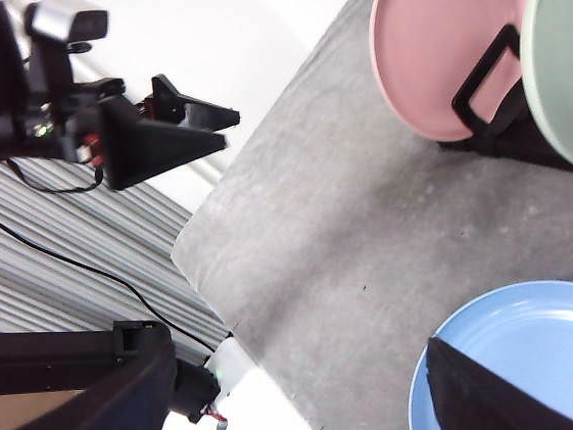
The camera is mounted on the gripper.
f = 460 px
If the gripper has to avoid the green plate at pixel (569, 36), which way should it move vertically in the image, up or down?
=> down
Toward the green plate at pixel (569, 36) in the image: is the blue plate at pixel (543, 334) moved up or down?
=> up
Which way, right or left, should the blue plate at pixel (543, 334) be shifted to be centred horizontally in the image?
=> left
